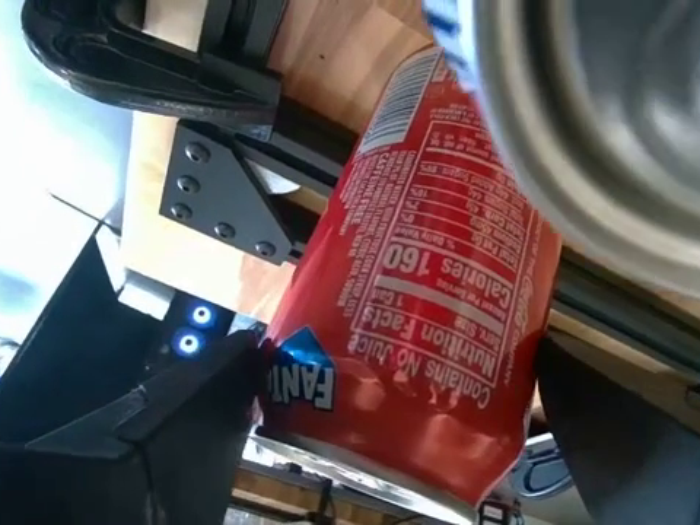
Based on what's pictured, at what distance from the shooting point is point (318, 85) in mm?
170

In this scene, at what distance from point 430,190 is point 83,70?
10.6 centimetres

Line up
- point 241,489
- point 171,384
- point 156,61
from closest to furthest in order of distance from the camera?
point 171,384
point 156,61
point 241,489

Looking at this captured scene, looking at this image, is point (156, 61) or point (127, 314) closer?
point (156, 61)

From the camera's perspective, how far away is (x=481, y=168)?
108mm

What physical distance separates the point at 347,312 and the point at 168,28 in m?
0.127

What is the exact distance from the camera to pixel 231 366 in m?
0.086

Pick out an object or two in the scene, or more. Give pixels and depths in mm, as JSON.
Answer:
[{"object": "red can", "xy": [446, 277], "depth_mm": 96}]

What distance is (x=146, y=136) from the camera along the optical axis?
20.7 centimetres

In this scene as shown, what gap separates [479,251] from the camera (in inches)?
3.94

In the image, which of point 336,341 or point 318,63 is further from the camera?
point 318,63

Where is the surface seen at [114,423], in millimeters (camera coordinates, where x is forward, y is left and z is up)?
(63, 32, -22)

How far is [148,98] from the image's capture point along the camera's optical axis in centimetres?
13.9

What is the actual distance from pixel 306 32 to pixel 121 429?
13.5cm

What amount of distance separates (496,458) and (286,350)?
0.151 feet

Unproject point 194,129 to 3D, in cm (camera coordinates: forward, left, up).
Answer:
(16.8, 5.5, 4.7)

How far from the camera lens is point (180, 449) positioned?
6.8cm

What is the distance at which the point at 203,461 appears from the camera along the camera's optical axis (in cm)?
7.6
